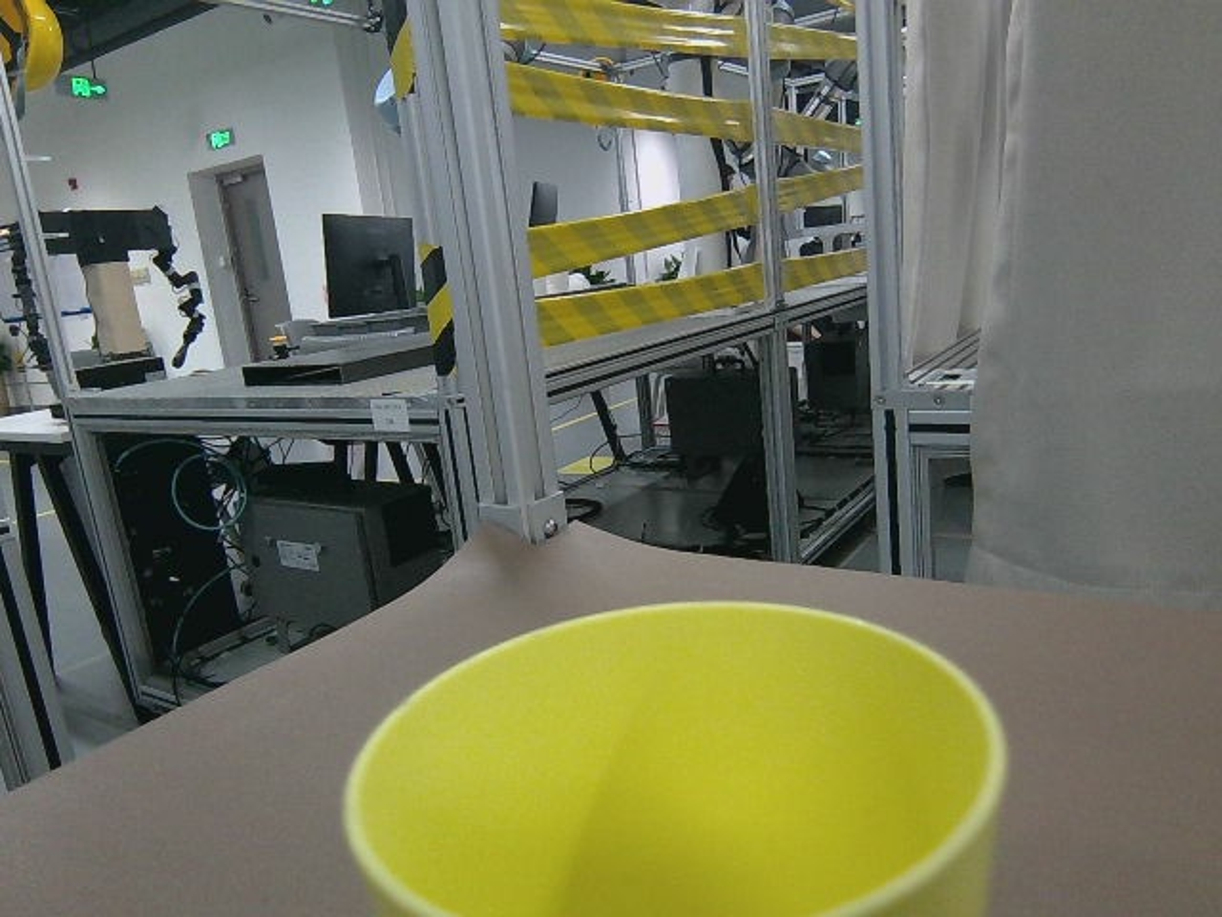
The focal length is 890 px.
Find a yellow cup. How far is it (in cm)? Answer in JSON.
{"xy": [707, 759], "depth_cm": 14.0}
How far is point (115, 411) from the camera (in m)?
1.792
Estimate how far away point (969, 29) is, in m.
1.076
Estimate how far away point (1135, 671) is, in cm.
29.5
